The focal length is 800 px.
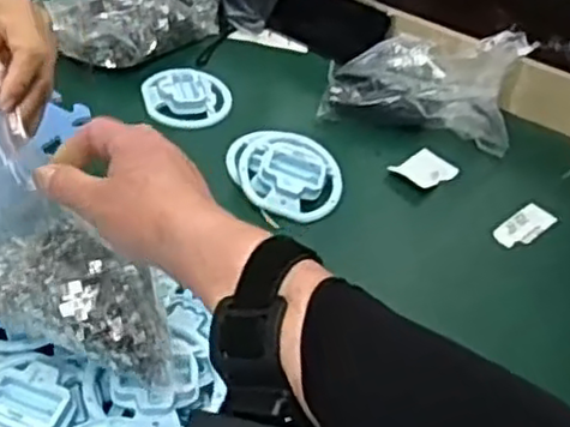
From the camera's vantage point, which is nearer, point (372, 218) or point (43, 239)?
point (43, 239)

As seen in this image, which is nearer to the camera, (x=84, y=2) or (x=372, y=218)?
(x=372, y=218)

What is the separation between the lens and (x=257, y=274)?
37.3cm

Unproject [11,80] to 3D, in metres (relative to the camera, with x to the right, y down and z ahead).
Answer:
(-0.177, -0.086, 0.498)

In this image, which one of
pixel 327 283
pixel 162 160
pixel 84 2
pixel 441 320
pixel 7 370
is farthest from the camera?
pixel 84 2

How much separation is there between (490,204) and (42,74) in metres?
0.542

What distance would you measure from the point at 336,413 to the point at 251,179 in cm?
50.8

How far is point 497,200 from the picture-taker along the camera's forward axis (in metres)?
0.900

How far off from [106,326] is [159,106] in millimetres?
415

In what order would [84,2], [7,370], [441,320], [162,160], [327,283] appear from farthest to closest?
[84,2] > [441,320] > [7,370] > [162,160] > [327,283]

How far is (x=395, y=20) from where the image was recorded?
101.3 centimetres

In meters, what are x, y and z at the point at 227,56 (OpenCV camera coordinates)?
(-0.074, -0.201, 1.018)

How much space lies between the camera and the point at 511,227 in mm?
872

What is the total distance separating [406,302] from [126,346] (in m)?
0.325

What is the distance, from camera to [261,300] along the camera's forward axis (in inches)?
14.28

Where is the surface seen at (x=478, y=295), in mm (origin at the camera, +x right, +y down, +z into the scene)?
(180, 77, 804)

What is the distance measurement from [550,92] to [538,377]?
1.224 feet

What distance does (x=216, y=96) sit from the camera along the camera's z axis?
940mm

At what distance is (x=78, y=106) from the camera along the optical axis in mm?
878

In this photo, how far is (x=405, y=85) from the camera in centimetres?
94.4

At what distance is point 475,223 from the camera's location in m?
0.873

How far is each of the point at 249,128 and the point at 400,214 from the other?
195 millimetres

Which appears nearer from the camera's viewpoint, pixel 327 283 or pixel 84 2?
pixel 327 283
